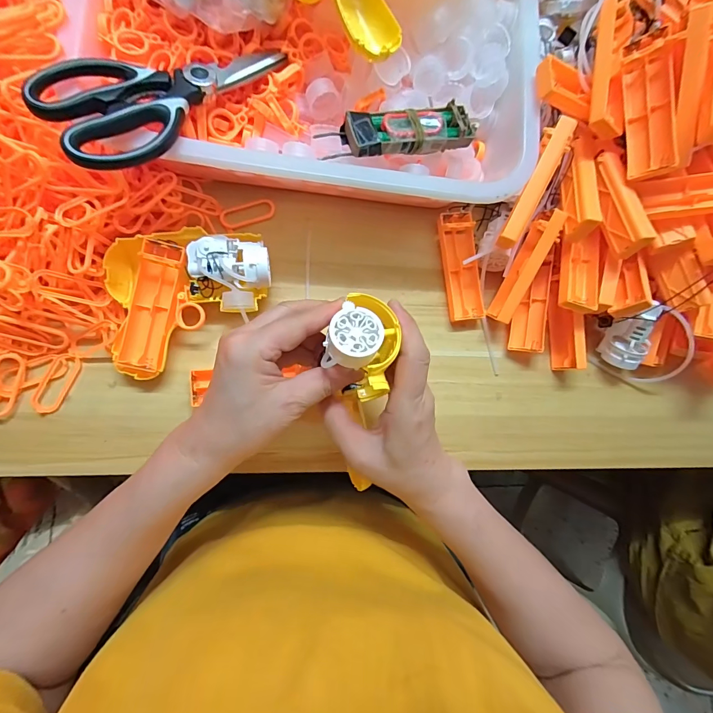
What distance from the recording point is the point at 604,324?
369 millimetres

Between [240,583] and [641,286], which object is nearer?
[240,583]

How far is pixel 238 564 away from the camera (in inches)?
10.68

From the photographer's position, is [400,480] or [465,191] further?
[465,191]

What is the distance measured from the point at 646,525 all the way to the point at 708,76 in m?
0.619

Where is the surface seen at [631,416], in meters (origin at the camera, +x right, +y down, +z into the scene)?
(0.301, 0.066, 0.403)

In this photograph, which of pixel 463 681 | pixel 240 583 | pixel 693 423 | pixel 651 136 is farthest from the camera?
pixel 693 423

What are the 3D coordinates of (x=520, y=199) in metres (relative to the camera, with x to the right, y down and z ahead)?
(0.142, -0.136, 0.318)

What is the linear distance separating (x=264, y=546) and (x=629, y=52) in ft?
1.660

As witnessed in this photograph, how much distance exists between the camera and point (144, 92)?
263 mm

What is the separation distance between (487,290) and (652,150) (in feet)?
0.554

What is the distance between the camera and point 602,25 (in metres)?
0.313

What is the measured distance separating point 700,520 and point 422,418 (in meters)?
0.580

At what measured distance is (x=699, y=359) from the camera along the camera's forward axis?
378 millimetres

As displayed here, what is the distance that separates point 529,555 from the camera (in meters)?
0.301

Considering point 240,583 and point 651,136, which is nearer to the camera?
point 240,583

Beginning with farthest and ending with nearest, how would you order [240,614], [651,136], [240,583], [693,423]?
[693,423], [651,136], [240,583], [240,614]

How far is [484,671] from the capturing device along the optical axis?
0.696 feet

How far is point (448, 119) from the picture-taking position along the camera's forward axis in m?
0.310

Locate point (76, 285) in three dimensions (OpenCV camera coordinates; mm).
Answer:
(-237, -60, 313)

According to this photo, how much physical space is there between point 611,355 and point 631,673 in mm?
262

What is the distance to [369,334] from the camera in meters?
0.234

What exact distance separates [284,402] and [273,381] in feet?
0.052
